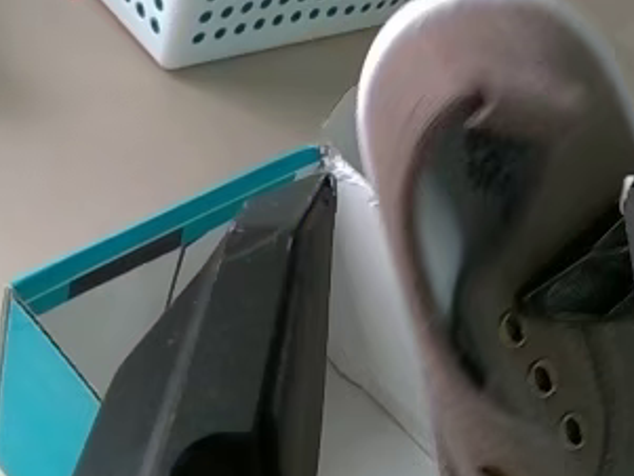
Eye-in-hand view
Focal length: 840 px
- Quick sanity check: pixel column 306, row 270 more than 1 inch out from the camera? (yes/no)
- yes
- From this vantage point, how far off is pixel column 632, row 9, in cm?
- 72.0 centimeters or so.
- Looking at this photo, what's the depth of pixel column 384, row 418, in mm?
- Somewhere near 358 millimeters.
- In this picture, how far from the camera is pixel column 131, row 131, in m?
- Around 0.433 meters.
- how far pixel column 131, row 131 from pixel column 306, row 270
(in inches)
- Roughly 14.5 inches.
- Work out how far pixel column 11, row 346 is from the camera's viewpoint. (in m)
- Pixel column 11, row 346 sits about 0.260 meters away.
